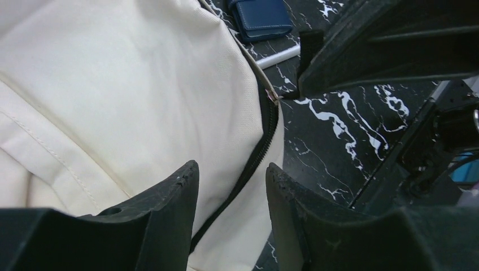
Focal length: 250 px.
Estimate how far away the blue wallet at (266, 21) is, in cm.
33.9
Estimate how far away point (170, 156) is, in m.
0.221
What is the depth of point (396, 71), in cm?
11.7
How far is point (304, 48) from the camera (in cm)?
11.6
